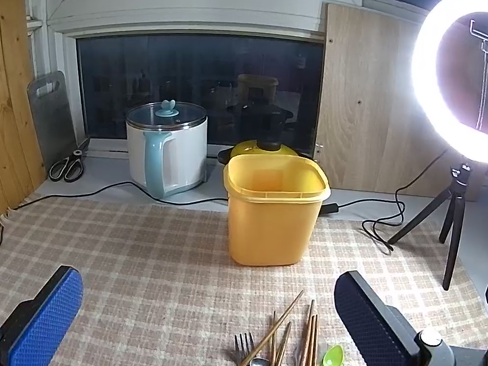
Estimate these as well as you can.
The width of the yellow bin at (277, 194) is 13 centimetres.
In the real scene, the tripod at (456, 192) and the green plastic spoon at (332, 362) are separated by 34 centimetres, point to point.
